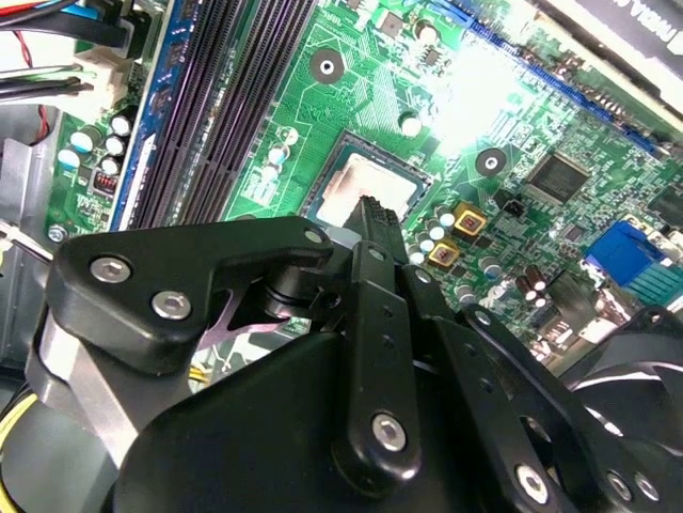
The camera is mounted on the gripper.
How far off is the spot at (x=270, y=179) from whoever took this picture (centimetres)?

The spot at (x=270, y=179) lies at roughly 17.5 centimetres from the camera.

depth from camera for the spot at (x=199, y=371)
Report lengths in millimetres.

The camera sees the spot at (x=199, y=371) at a depth of 219 millimetres.

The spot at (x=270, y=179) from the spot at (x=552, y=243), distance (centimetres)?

Going straight from the spot at (x=270, y=179) to the spot at (x=552, y=243) covers 13.0 centimetres.

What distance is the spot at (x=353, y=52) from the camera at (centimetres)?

The spot at (x=353, y=52) lies at roughly 14.8 centimetres from the camera.

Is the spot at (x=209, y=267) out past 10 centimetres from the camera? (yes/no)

No.

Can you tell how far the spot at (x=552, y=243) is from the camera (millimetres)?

Looking through the camera, the spot at (x=552, y=243) is about 193 millimetres away.

